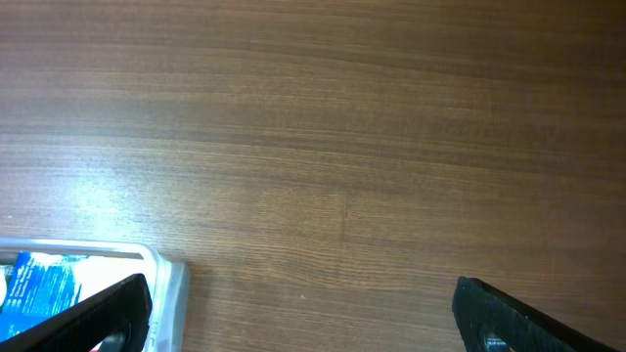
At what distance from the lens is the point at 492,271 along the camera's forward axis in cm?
32.4

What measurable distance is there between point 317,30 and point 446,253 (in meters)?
0.317

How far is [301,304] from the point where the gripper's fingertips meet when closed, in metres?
0.244

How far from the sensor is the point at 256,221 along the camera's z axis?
34.5 centimetres

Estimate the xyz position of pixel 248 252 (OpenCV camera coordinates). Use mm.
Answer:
(-65, 82, 336)

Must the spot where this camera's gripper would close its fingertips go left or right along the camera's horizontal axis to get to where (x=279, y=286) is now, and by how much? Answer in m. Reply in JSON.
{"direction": "left", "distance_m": 0.031}

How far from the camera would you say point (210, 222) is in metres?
0.346

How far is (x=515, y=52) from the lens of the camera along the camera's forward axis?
15.84 inches

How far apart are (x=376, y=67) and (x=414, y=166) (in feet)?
0.448

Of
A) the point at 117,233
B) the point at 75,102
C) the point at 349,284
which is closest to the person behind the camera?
the point at 349,284

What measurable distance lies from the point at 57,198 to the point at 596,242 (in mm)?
592

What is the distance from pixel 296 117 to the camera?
0.382 metres

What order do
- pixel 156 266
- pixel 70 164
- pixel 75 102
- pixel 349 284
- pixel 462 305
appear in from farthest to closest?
pixel 75 102 → pixel 70 164 → pixel 349 284 → pixel 156 266 → pixel 462 305

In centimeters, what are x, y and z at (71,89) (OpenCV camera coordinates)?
(-30.6, -11.0, 40.3)

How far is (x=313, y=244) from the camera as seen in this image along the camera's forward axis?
336 millimetres

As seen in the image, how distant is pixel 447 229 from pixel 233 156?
0.251 metres

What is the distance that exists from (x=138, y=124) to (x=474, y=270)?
41.6 centimetres

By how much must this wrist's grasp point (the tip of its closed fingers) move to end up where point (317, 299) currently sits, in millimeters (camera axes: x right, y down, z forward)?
(7, 91, 225)

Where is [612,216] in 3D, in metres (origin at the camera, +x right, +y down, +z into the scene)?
(0.325, 0.045, 0.337)

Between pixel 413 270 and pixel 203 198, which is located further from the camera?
pixel 203 198

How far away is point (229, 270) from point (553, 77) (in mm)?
449

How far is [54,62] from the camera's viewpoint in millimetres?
416

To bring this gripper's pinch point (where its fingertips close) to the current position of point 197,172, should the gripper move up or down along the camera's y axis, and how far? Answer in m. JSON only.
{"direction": "up", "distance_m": 0.037}

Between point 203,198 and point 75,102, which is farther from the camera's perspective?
point 75,102

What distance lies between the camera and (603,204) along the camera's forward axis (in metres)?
0.342

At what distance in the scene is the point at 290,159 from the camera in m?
0.366

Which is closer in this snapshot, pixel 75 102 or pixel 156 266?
pixel 156 266
